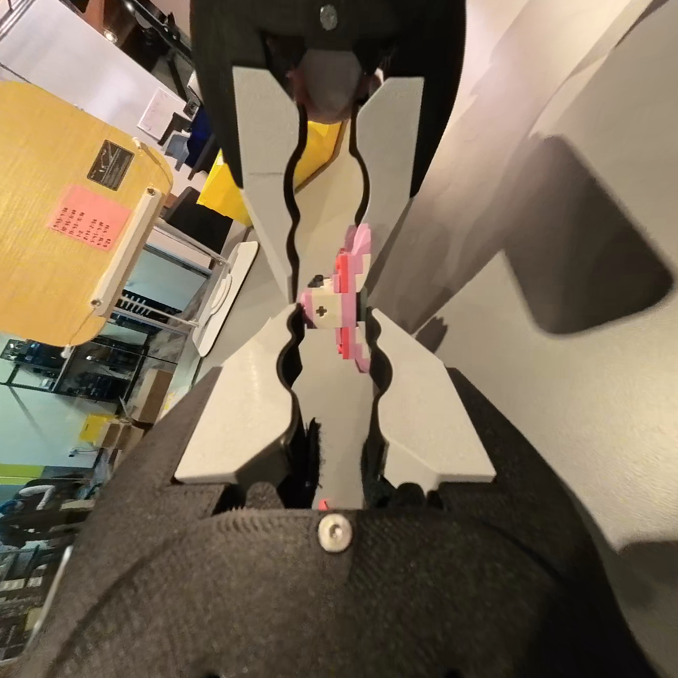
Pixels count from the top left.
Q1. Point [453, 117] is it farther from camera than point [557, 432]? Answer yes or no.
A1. yes

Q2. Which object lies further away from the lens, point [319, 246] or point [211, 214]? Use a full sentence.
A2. As for point [319, 246] and point [211, 214], the farther away is point [211, 214].

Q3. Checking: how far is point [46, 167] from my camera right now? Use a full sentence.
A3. Point [46, 167] lies at roughly 40.9cm from the camera.

